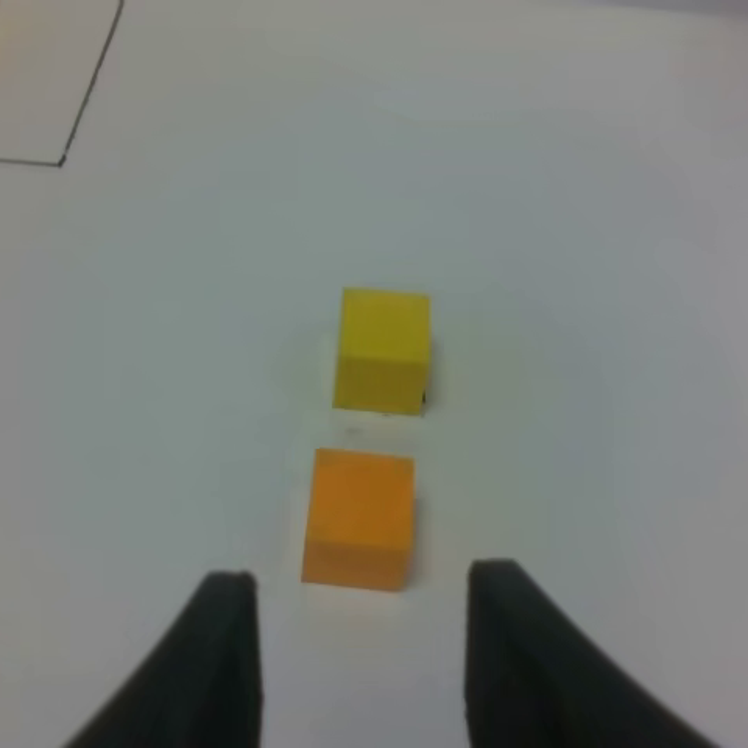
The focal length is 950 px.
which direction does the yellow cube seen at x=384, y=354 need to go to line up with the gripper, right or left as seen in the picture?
left
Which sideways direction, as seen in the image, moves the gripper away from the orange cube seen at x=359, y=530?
left
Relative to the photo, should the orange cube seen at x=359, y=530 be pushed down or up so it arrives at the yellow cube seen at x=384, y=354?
up
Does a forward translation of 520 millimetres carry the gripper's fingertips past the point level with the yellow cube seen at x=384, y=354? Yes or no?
Yes
